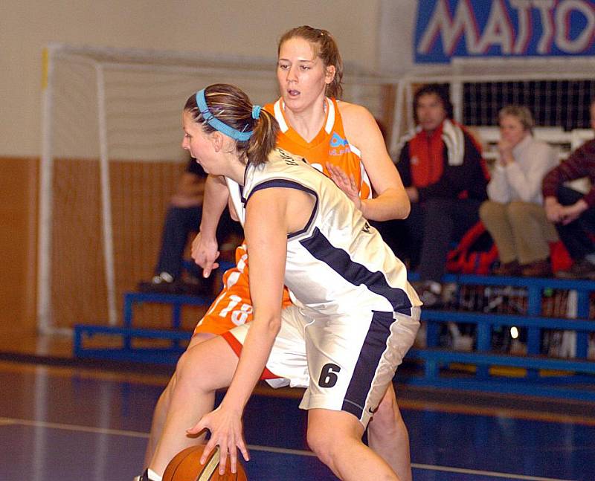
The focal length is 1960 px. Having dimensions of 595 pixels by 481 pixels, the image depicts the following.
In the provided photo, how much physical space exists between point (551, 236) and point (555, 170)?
0.54 metres

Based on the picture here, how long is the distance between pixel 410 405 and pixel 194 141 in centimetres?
660

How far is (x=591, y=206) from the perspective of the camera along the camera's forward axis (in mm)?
12845

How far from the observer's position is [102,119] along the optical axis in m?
17.5

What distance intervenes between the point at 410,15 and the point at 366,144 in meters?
11.7

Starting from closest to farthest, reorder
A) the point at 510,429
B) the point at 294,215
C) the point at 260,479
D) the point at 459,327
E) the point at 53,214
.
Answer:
the point at 294,215 < the point at 260,479 < the point at 510,429 < the point at 459,327 < the point at 53,214

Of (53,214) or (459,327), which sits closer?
(459,327)

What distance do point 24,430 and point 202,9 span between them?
32.2 ft

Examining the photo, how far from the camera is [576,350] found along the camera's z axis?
43.7ft

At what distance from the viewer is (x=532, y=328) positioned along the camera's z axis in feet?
43.7

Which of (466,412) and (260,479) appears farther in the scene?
(466,412)

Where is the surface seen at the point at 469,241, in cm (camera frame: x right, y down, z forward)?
(121, 1, 1381)

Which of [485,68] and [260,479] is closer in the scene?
[260,479]

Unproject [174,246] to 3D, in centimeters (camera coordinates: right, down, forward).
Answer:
(-94, 5, 1497)

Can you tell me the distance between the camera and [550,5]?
17010 millimetres

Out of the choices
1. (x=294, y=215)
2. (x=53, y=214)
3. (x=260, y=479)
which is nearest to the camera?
(x=294, y=215)

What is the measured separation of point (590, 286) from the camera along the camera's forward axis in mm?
12979

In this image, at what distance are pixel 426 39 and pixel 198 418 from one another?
1231 centimetres

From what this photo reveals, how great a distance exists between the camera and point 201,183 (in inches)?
588

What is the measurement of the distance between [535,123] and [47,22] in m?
4.44

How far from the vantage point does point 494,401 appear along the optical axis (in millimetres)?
12064

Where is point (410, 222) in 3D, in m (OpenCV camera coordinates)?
(0.77, -0.12, 13.46)

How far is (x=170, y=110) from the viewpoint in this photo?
61.3 ft
